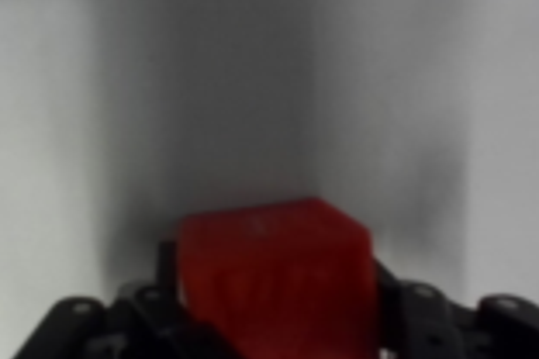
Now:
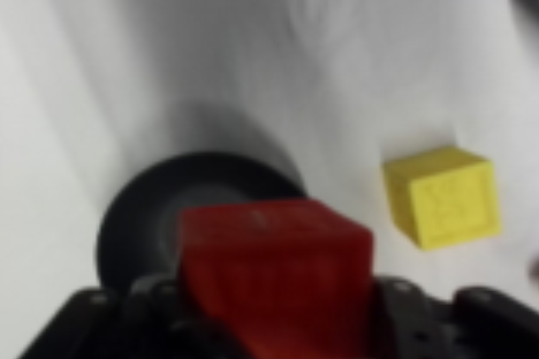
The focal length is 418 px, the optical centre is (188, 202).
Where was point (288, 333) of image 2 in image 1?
moved
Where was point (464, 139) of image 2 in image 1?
out of view
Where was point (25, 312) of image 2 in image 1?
out of view
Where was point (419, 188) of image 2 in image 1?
out of view
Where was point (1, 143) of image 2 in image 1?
out of view
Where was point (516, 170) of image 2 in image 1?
out of view
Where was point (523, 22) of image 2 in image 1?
out of view
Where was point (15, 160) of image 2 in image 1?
out of view
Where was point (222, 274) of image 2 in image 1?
moved
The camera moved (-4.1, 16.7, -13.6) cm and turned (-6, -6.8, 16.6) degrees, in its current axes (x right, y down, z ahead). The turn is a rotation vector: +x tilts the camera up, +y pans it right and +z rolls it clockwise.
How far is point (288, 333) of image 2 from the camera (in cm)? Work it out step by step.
Same point in image 1: it moved, so can't triangulate
Depth ~ 12.0 cm
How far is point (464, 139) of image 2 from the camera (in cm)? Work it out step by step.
Same point in image 1: out of view, so can't triangulate
Depth ~ 32.5 cm
